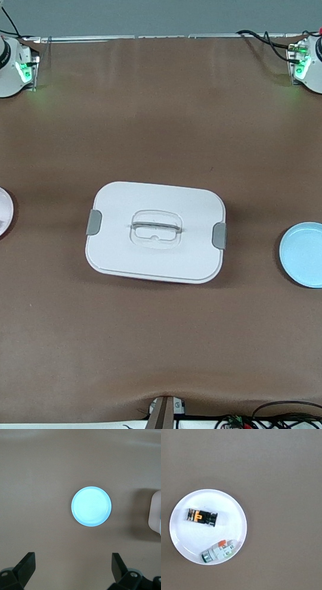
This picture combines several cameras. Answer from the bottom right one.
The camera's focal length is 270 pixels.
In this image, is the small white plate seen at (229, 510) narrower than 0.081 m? No.
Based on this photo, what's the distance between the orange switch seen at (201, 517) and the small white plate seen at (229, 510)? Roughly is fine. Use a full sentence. The orange switch seen at (201, 517) and the small white plate seen at (229, 510) are 0.07 m apart.
